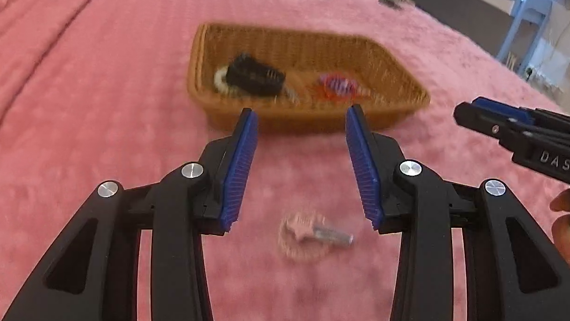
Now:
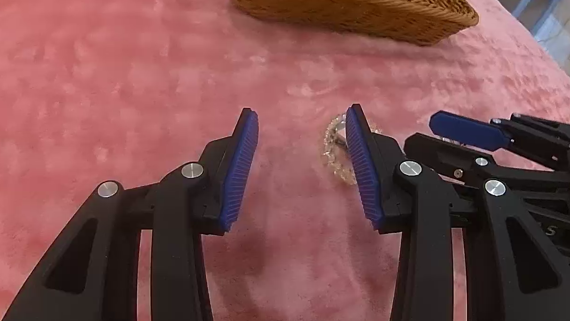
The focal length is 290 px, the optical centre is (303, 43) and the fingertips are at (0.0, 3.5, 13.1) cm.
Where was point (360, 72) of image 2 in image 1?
[315, 170]
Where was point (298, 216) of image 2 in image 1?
[256, 282]
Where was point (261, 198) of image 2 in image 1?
[228, 271]
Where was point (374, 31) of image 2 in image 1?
[330, 129]
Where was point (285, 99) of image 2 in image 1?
[250, 200]
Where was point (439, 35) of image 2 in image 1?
[391, 122]
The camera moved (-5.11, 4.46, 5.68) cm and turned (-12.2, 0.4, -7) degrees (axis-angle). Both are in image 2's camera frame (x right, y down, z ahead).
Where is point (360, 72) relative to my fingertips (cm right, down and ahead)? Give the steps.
Match in image 1: (315, 170)
Lens distortion: small
Corrected for the turn = (315, 170) rotated by (12.2, -0.4, 7) degrees = (301, 102)
Disparity in x = 301 - 360 = -59 px
Pixels from centre = 301 - 303 = -2 px
Depth = (focal length * move right - pixels from centre * move ahead) / disparity = (290 * (-5.11) - (-2) * 5.68) / (-59) = (-1481.9 - (-11.36)) / (-59) = -1470.54 / (-59) = 24.9 cm
Right of the camera ~ 5.0 cm
Down from the camera ~ 2.6 cm
Offset = (right, down, depth) - fingertips = (5.0, 2.6, 24.9) - (0.0, 3.5, 13.1) = (5.0, -0.9, 11.8) cm
Between the fingers? no
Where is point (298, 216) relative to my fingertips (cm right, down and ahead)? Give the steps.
Match in image 1: (256, 282)
Lens distortion: too large to triangulate
Depth by eye ~ 13.0 cm
Right of the camera ~ -0.2 cm
Down from the camera ~ 8.9 cm
Offset = (right, down, depth) - fingertips = (-0.2, 8.9, 13.0) - (0.0, 3.5, 13.1) = (-0.2, 5.4, -0.1) cm
Between the fingers? no
